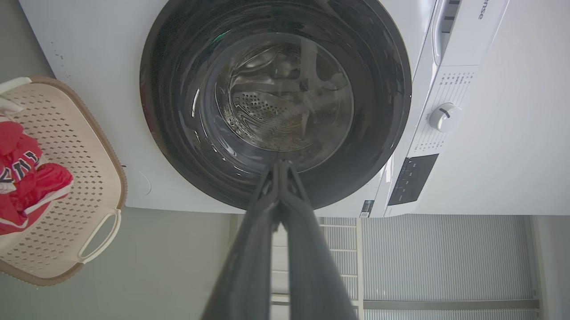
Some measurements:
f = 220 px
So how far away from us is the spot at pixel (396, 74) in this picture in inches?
14.0in
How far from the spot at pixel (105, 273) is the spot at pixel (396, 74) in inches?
34.2in
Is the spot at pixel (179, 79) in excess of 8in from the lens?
yes
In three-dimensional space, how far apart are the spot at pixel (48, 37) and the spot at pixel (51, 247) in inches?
15.7in
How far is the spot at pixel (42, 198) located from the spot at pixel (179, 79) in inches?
12.8in
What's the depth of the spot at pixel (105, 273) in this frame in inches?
23.4in
